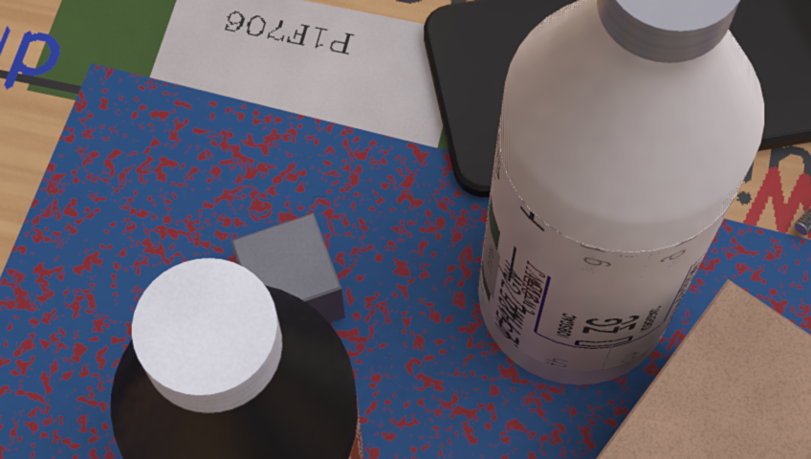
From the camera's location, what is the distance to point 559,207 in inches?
13.30

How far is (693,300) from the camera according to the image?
46.4 cm

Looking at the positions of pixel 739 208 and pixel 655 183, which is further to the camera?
pixel 739 208

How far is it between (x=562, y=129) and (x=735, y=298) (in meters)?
0.10

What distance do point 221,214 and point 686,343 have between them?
0.17m

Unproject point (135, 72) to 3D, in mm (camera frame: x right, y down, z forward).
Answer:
(-99, -58, 500)

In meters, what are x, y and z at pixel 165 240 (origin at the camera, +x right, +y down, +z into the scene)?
(-0.083, 0.004, 0.473)

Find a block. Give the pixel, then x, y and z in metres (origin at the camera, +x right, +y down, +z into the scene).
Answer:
(294, 264), at (-0.036, 0.011, 0.439)

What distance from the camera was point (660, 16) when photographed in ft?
0.94

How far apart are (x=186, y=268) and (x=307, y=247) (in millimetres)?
154

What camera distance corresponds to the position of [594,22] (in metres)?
0.31

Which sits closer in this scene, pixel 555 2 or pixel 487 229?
pixel 487 229

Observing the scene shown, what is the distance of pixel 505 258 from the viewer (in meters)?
0.40

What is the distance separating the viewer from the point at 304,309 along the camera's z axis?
1.088 feet

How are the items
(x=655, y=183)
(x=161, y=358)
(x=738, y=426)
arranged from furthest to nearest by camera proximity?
(x=738, y=426), (x=655, y=183), (x=161, y=358)

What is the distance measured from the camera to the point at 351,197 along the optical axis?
480 mm

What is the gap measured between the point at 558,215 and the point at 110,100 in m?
0.21

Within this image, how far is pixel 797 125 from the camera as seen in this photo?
1.580ft
